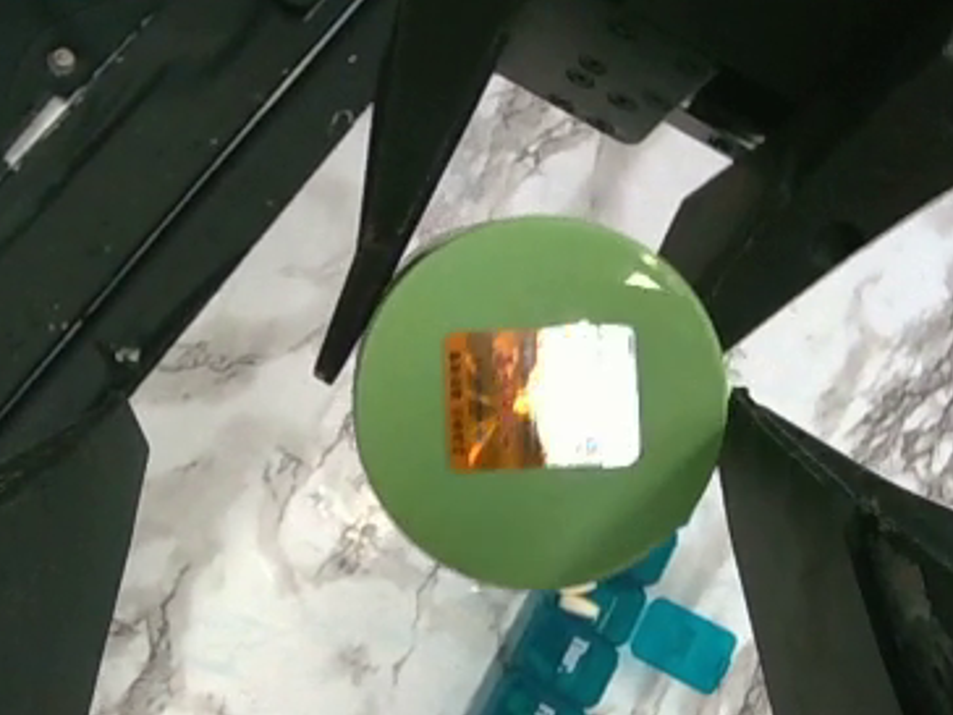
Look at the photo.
<question>the depth at the green cap? Roughly is fine.</question>
<answer>134 mm</answer>
<question>What's the sideways correction so the jaws line up with the green cap? Roughly is fine.</question>
<answer>15 mm right</answer>
